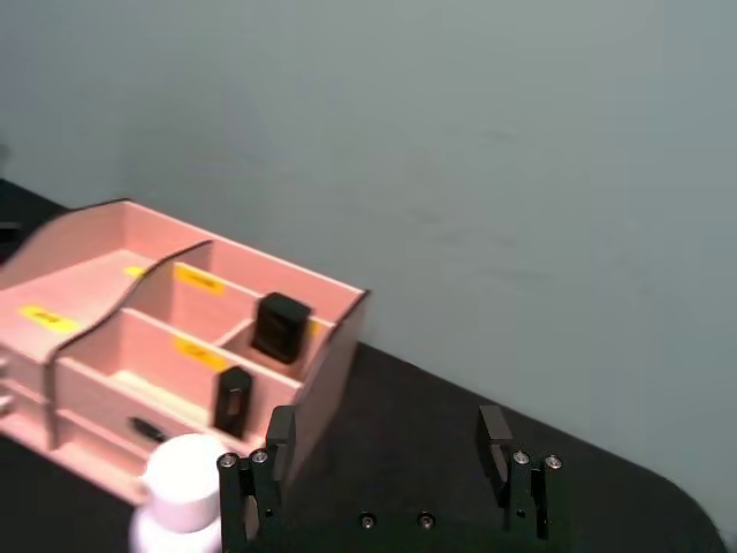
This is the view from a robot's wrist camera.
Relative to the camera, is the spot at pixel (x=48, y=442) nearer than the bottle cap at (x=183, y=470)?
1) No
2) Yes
1

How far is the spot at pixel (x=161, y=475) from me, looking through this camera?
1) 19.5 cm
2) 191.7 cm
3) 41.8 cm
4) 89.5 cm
1

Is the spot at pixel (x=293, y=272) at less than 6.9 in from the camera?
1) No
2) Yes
1

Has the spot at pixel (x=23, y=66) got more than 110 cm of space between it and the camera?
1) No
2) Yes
1

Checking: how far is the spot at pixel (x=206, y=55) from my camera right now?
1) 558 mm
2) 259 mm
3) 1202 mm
1

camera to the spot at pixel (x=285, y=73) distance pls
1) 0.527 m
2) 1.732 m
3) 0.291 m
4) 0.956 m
1

